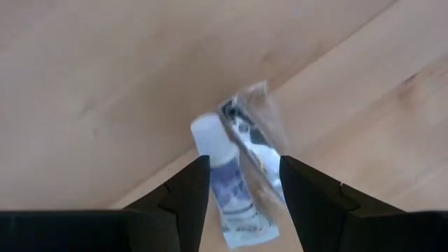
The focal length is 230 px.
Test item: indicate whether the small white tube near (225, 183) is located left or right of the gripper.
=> left
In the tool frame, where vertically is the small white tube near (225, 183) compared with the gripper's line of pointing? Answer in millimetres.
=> down 18
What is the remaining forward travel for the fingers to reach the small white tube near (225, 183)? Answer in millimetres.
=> 13
